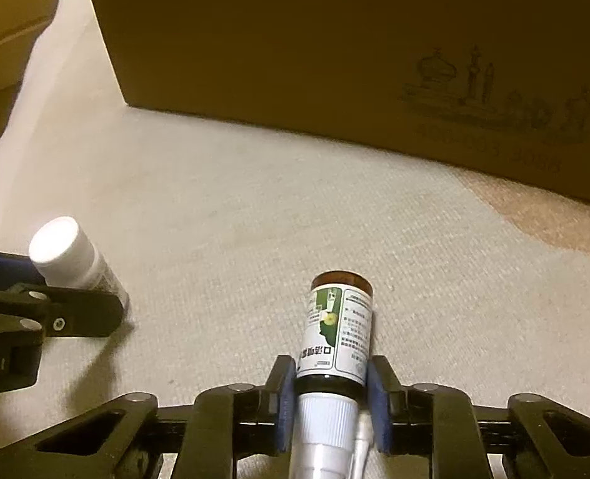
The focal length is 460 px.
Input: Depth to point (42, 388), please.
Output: Depth: 17.7 cm.
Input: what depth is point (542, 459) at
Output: Its depth is about 6.1 cm.
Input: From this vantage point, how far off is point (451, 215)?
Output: About 21.5 cm from the camera.
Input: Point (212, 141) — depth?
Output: Estimated at 27.9 cm.
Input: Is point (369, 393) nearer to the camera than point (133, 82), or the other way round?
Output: Point (369, 393), by the look of it.
